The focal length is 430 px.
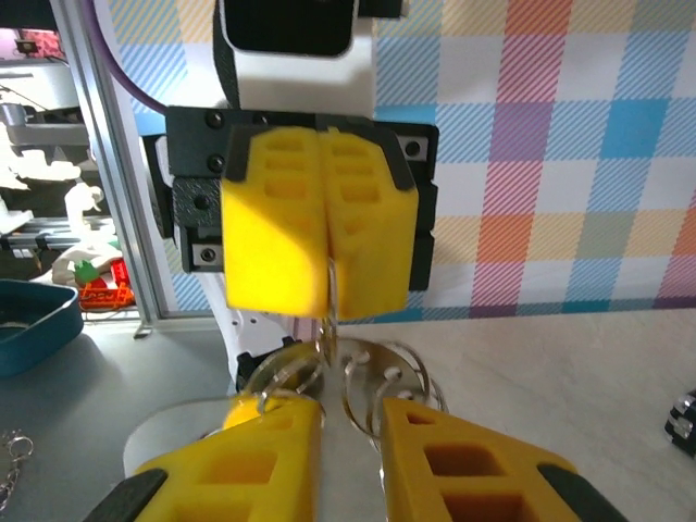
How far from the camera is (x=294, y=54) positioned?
5.82 inches

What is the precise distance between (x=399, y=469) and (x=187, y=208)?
124mm

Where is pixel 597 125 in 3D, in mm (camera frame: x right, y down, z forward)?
(384, -207, 639)

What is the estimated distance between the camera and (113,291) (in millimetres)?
800

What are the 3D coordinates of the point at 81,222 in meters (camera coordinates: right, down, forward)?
(-0.661, -0.101, 1.070)

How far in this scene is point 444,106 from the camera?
2.020ft

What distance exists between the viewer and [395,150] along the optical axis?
0.127m

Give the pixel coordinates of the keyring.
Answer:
[383, 375]

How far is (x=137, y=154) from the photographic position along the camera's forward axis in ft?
2.082

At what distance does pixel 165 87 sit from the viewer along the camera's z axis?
0.594 m

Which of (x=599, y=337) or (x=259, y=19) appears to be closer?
(x=259, y=19)

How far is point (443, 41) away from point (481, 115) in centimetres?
11.8

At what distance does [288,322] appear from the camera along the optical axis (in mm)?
434

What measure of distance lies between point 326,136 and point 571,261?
2.413ft

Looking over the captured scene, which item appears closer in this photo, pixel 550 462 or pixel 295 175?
pixel 550 462

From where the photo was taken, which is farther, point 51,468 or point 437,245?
point 437,245

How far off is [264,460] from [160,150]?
451 mm

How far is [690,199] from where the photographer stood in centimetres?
70.0
